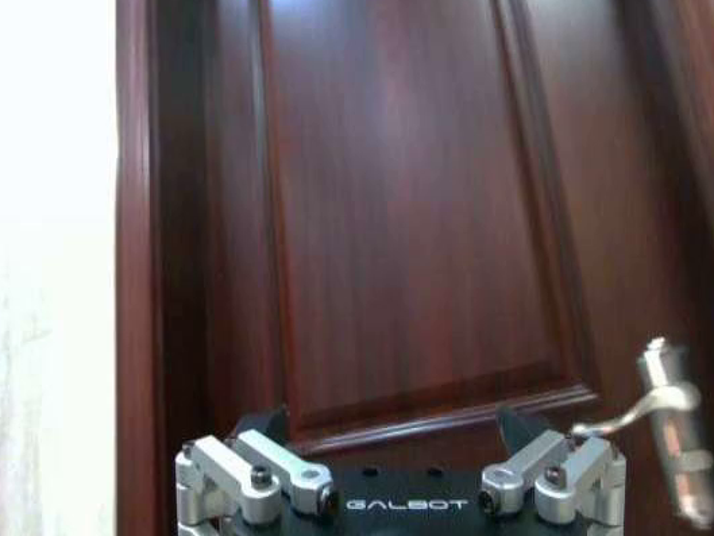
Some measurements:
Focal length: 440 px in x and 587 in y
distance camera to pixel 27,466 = 31.3 inches
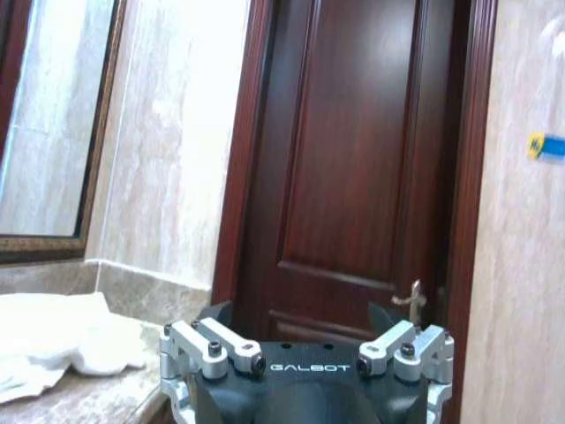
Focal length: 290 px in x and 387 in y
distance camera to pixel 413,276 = 41.1 inches
